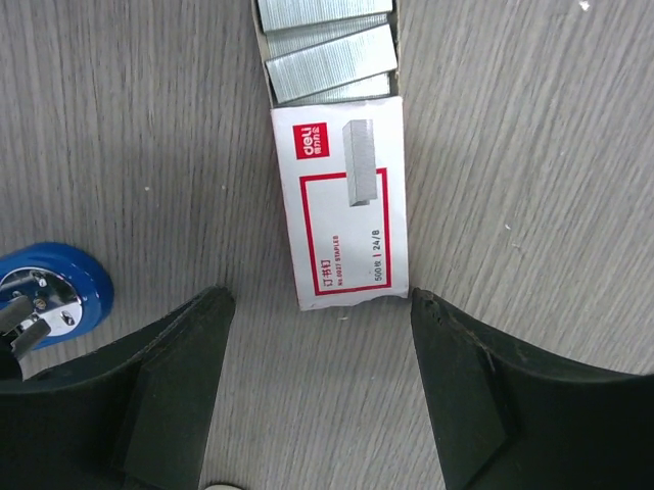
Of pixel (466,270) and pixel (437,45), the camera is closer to pixel (437,45).
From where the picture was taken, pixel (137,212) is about 13.8 cm away.
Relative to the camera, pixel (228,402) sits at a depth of 17.3 cm.
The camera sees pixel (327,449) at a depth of 18.6 cm.
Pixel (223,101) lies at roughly 12.4 cm from the camera.
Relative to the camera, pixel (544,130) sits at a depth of 13.0 cm.
